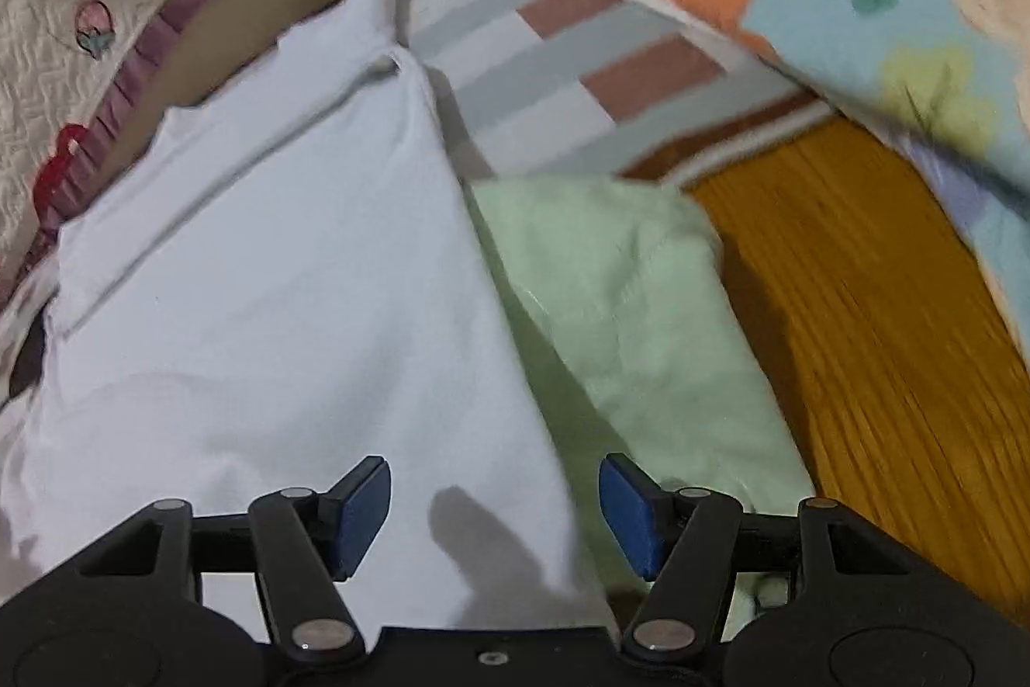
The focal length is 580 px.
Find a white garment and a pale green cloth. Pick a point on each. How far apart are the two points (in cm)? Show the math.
White garment: at (256, 257), depth ≈ 36.8 cm
Pale green cloth: at (639, 362), depth ≈ 17.5 cm
Gap in the image plane ≈ 21.3 cm
Depth gap = 36.8 - 17.5 = 19.3 cm
Total distance = sqrt(gap in the image plane^2 + depth gap^2) = sqrt(21.3^2 + 19.3^2) = 28.7 cm
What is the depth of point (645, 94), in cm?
28.4
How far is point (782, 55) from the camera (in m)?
0.223
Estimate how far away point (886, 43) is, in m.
0.171
